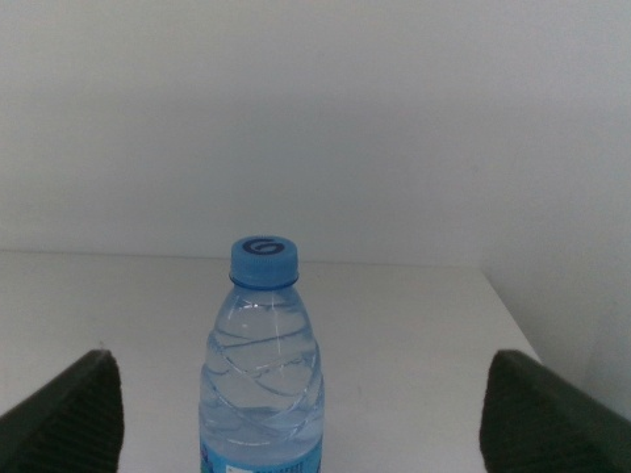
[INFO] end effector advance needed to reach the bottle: 12.8 cm
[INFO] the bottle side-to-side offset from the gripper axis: 1.2 cm to the left
